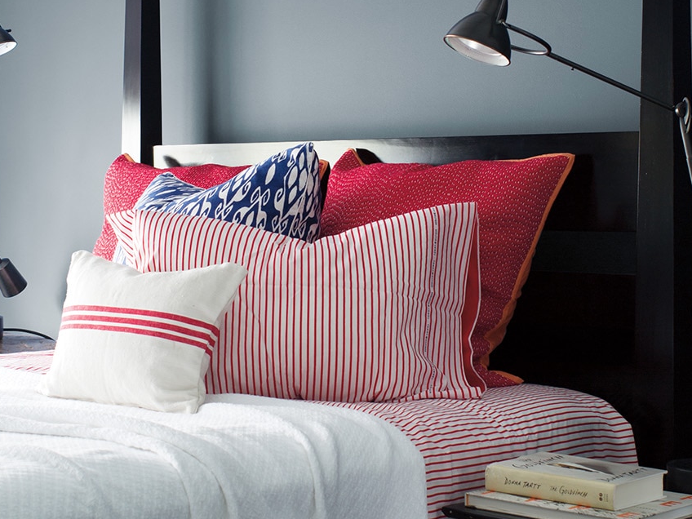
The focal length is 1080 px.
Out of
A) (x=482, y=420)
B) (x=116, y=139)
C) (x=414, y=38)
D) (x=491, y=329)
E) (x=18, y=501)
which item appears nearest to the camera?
(x=18, y=501)

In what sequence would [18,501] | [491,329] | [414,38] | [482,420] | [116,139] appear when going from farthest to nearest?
[116,139]
[414,38]
[491,329]
[482,420]
[18,501]

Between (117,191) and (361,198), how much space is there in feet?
2.23

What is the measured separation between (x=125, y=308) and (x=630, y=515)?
0.79 m

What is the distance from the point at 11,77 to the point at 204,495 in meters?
2.49

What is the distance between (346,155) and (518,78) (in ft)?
1.28

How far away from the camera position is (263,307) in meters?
1.74

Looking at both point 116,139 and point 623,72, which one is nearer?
point 623,72

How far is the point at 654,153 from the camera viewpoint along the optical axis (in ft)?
6.24

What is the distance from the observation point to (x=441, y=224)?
70.6 inches

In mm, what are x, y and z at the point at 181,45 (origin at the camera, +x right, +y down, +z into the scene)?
(-450, -586, 2937)

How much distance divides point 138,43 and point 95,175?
49cm

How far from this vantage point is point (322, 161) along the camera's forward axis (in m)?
2.34

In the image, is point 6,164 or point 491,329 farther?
point 6,164

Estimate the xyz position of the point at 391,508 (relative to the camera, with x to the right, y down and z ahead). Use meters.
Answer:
(0.06, 0.34, 1.47)

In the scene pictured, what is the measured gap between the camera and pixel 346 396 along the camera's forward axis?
1.74 metres

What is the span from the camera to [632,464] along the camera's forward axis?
163 cm

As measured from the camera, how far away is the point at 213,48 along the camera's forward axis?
112 inches

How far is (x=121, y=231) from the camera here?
2.08m

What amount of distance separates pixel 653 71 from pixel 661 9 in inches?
4.3

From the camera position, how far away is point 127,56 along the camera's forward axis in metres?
2.88

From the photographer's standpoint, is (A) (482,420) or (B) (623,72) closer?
(A) (482,420)

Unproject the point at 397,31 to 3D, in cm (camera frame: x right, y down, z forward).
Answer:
(12, -52, 245)
